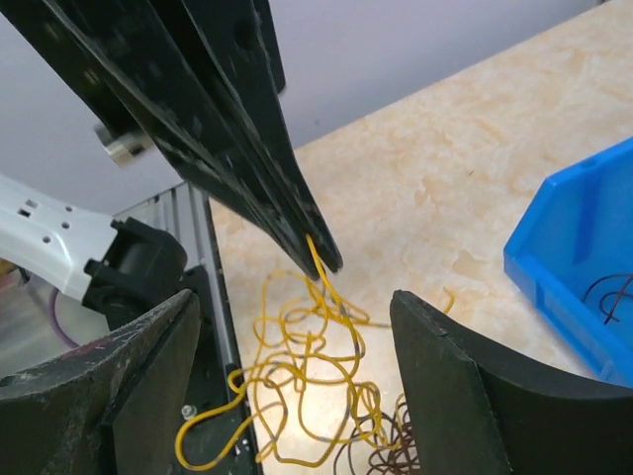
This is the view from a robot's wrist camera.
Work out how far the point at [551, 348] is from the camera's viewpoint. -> 13.4 in
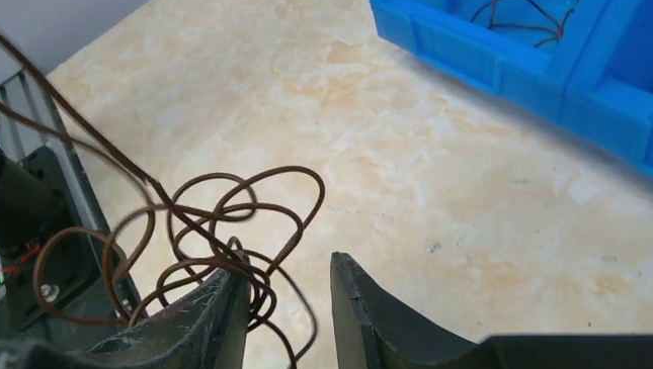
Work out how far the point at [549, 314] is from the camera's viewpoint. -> 8.5 in
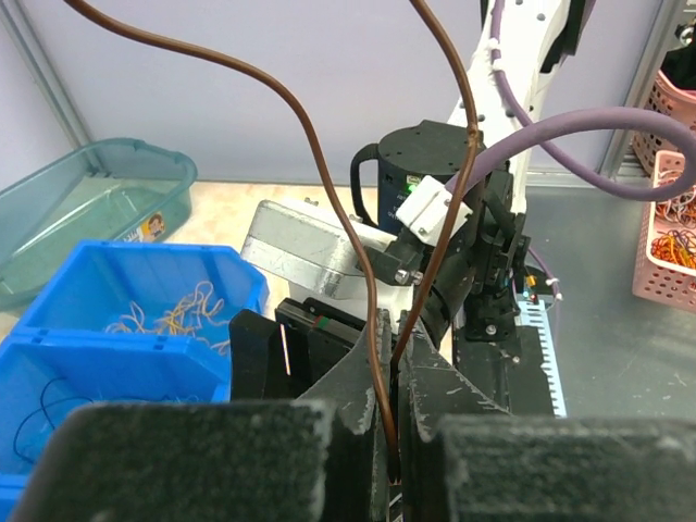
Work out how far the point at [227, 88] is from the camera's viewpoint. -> 33.6 in
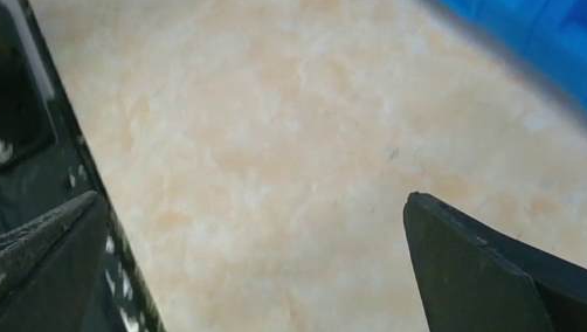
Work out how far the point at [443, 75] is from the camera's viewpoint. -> 13.1 in
